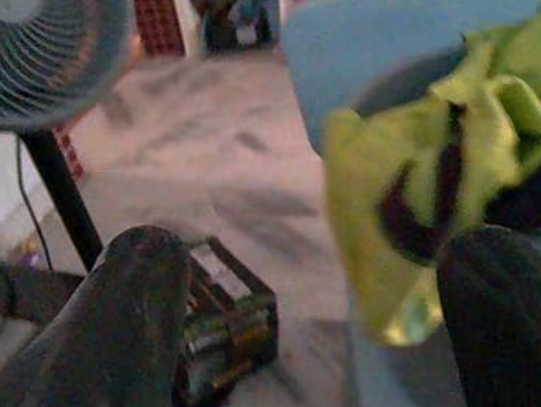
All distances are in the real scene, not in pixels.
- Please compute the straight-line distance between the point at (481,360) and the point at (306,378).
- It comes to 91.5 cm.
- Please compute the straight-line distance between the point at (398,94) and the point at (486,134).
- It comes to 20.3 cm.
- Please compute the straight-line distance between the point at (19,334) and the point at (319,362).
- It comes to 55.3 cm.
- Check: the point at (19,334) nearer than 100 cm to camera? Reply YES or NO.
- YES.
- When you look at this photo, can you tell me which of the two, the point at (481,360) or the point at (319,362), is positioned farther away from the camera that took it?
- The point at (319,362) lies farther out.
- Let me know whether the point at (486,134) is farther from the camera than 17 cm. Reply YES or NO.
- YES.
